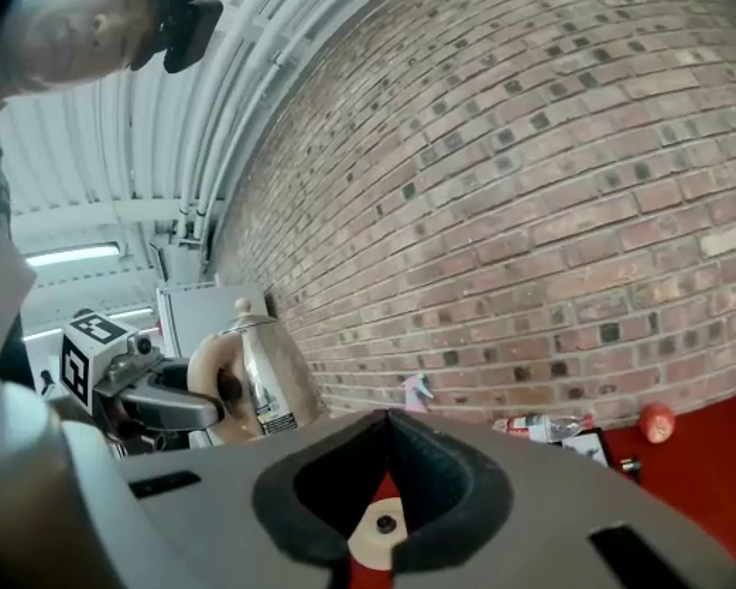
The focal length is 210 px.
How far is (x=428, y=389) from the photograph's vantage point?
0.570 metres

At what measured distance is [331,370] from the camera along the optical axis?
2.967ft

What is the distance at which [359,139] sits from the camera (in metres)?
0.635

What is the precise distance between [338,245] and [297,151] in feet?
1.843

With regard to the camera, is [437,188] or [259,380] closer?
[259,380]

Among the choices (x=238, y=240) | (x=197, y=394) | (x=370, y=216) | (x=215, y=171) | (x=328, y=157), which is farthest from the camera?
(x=238, y=240)

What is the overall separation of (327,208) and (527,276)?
697 mm

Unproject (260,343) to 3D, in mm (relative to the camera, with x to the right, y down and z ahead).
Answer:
(-141, 63, 262)

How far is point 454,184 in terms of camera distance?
0.456m

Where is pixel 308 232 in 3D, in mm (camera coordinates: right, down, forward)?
(-252, -263, 884)

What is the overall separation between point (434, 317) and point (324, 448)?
1.673ft

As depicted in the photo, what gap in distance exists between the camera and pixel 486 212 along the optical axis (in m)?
0.417

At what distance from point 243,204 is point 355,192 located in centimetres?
124.5

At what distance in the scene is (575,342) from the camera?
12.19 inches

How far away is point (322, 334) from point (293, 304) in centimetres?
26.5

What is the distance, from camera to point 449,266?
49.1 centimetres

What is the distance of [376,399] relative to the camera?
730 mm

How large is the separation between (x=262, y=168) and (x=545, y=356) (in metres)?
1.626

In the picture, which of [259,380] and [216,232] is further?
[216,232]

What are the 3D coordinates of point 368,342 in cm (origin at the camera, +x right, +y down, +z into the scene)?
(-0.1, 16.4, 72.1)

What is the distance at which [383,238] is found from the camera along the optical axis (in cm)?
62.1

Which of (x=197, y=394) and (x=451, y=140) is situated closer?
(x=197, y=394)

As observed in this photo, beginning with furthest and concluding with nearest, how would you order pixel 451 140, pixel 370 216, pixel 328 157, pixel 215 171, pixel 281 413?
pixel 215 171, pixel 328 157, pixel 370 216, pixel 451 140, pixel 281 413
